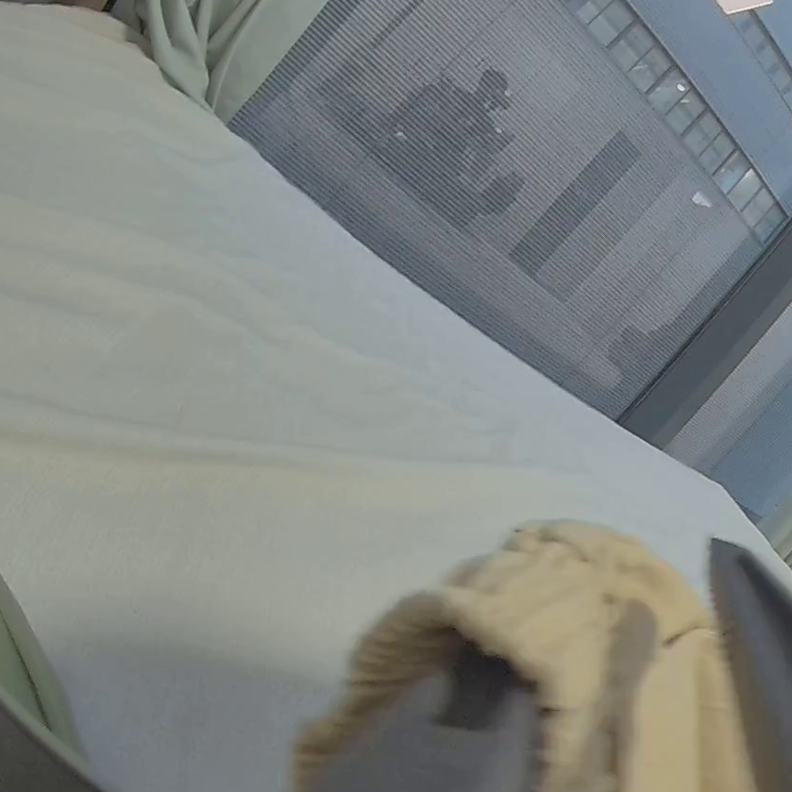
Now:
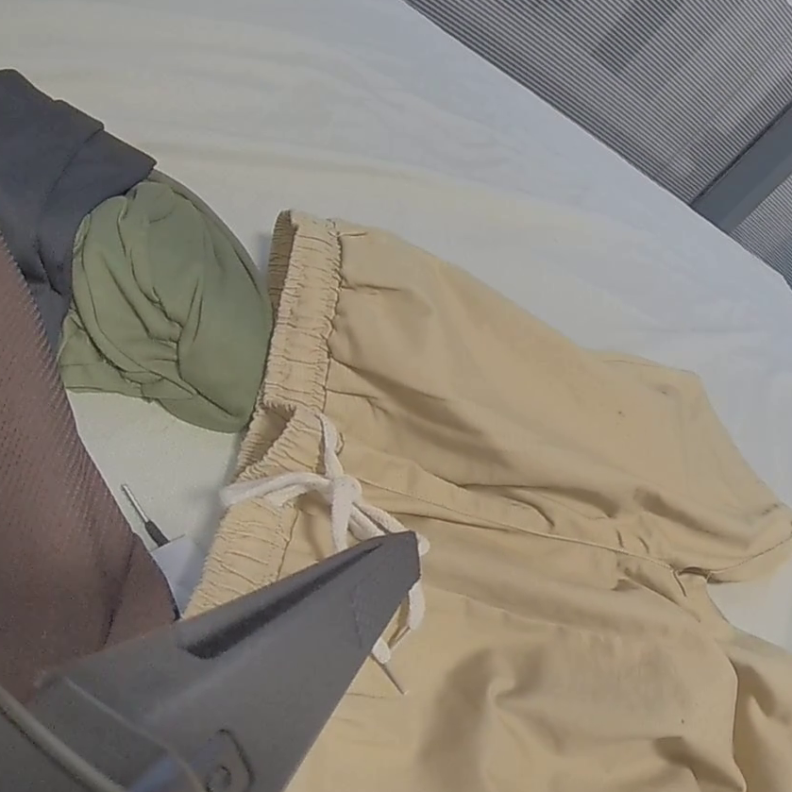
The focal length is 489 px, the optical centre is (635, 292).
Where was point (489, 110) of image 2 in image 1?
[396, 340]
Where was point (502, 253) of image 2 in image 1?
[409, 558]
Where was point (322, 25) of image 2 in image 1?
[204, 230]
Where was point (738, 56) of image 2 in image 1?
[660, 265]
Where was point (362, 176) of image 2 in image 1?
[219, 461]
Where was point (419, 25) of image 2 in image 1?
[325, 232]
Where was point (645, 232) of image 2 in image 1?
[577, 476]
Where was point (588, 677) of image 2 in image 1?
out of view
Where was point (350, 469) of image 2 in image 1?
out of view
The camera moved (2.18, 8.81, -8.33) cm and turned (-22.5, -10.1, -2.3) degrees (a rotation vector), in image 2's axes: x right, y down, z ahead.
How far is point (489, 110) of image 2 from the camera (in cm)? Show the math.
Same point in image 1: (396, 340)
Lens distortion: too large to triangulate
Depth by eye: about 72.0 cm
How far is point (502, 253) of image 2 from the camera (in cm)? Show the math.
Same point in image 1: (409, 558)
Lens distortion: too large to triangulate
Depth by eye: about 46.6 cm
